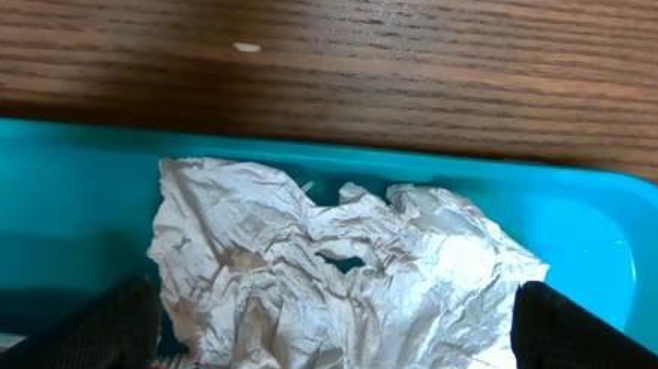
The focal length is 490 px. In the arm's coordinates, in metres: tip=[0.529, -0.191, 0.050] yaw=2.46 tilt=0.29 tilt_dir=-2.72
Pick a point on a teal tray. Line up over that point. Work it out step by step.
Teal tray: pixel (9, 202)
Spot straight below the gripper: (316, 228)
Offset right in the image ≈ -0.083 m
Offset up in the image ≈ 0.004 m
Image right, in the arm's axes = (cos(yaw), sin(yaw)) = (cos(2.46), sin(2.46)) = (-0.777, 0.630)
Image up, in the arm's axes = (-sin(yaw), cos(yaw)) = (-0.630, -0.777)
Move = offset right · image right + offset up · image up = -0.083 · (-0.777, 0.630) + 0.004 · (-0.630, -0.777) = (0.062, -0.055) m
New position = tip + move = (0.529, -0.191) + (0.062, -0.055) = (0.591, -0.246) m
Distance to move = √(0.062² + (-0.055)²) = 0.083 m
Lined up already (within 0.02 m)? 0.083 ≥ 0.02, so no
